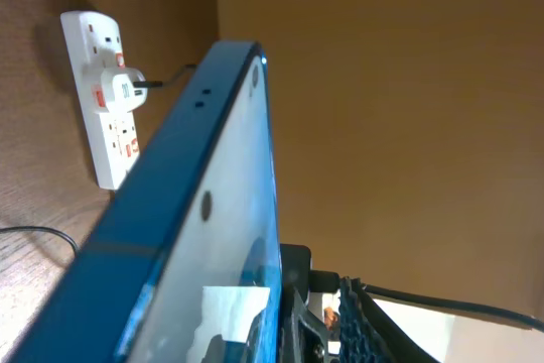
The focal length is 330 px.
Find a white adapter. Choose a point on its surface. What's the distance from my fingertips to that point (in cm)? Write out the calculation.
Where the fingertips would meet: pixel (289, 298), depth: about 9.5 cm
White adapter: pixel (109, 96), depth: about 34.8 cm
Forward = object depth - fingertip depth = 34.8 - 9.5 = 25.3 cm
Right of the fingertips: about -19.6 cm
Down from the fingertips: about -12.6 cm
Distance = sqrt(forward^2 + right^2 + down^2) = sqrt(25.3^2 + (-19.6)^2 + (-12.6)^2) = 34.4 cm
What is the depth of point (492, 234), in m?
0.738
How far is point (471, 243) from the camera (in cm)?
75.9
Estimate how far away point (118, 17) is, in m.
0.421
